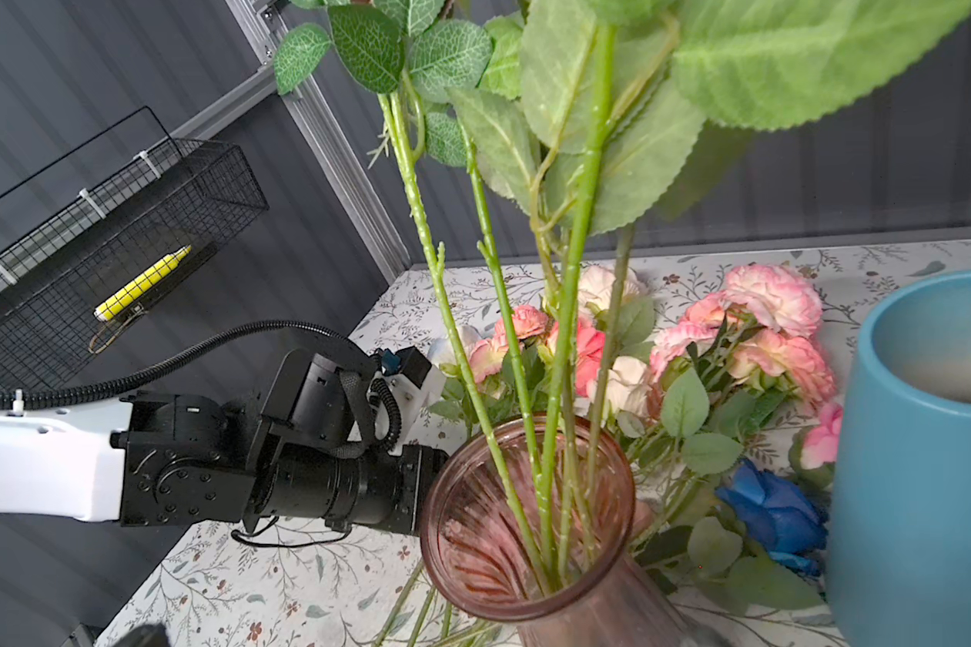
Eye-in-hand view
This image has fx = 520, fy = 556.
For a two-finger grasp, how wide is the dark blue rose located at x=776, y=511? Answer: 3.9 cm
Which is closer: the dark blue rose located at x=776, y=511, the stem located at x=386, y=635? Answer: the dark blue rose
